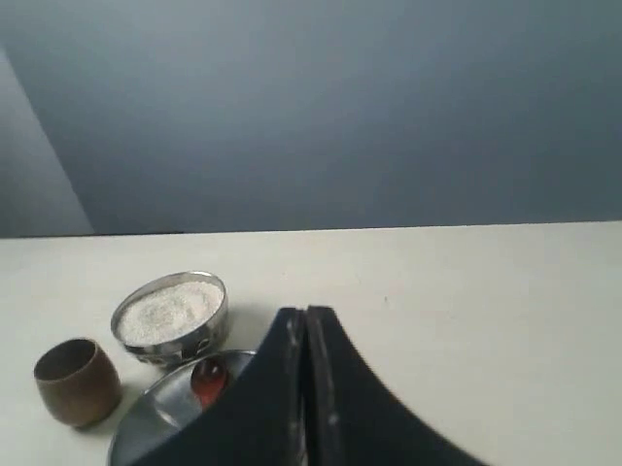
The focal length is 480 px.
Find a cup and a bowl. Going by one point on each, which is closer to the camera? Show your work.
Cup: pixel (78, 382), depth ≈ 48.0 cm
Bowl: pixel (170, 315), depth ≈ 57.9 cm
Compare the depths: 48.0 < 57.9
Answer: cup
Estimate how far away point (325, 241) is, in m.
0.776
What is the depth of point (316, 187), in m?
1.037
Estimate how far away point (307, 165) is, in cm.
101.1
